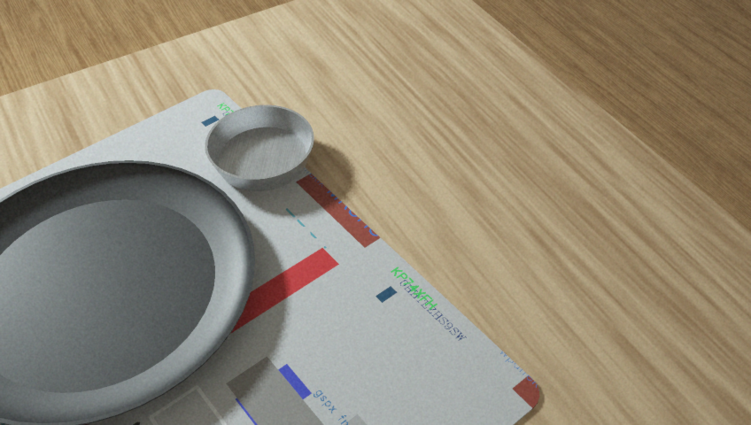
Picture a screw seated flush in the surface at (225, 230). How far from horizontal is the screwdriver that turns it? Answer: 71°
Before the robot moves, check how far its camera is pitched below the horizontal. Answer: 48°
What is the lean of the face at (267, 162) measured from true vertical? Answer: 90°
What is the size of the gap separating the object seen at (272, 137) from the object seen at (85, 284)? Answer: 0.011 m
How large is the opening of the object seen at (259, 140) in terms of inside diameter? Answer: 0.080 m
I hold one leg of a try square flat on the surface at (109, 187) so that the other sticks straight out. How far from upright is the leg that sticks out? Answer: 17°
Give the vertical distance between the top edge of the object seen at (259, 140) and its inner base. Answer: 0.017 m
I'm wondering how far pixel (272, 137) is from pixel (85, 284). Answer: 0.186 m
